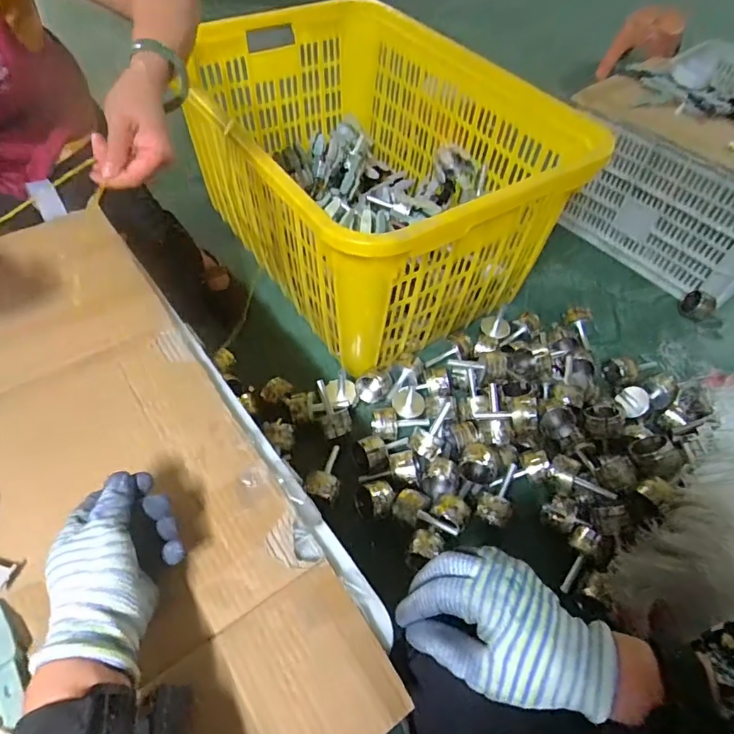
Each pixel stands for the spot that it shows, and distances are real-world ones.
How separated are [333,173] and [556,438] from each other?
89.4cm

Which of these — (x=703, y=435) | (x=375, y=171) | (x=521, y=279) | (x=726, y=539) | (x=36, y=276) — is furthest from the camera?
(x=375, y=171)

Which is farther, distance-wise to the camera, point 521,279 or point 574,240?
point 574,240

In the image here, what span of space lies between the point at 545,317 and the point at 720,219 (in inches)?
23.62

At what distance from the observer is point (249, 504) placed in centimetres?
43.7

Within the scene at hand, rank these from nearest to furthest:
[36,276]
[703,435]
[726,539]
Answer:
[36,276]
[726,539]
[703,435]

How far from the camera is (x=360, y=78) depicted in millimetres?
1405

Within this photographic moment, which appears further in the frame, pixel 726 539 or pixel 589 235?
pixel 589 235

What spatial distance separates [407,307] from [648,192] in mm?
940

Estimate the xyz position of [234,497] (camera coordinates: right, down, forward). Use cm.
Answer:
(-11.5, 11.4, 44.0)

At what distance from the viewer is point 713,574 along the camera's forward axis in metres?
0.754

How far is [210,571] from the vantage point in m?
0.403

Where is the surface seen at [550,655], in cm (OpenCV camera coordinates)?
(11.5, 18.0, 31.7)

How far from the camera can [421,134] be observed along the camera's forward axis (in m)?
1.353

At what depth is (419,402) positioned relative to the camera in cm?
99.6

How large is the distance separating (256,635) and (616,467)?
703 millimetres

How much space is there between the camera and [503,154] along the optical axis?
1157 millimetres

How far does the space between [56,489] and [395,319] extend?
62.2 cm

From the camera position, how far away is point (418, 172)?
1.414m

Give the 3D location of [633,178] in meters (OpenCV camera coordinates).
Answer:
(0.742, -0.527, 1.399)

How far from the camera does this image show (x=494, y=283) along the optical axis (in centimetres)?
109.9

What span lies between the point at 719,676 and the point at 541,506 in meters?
0.572

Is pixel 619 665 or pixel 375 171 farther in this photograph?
pixel 375 171
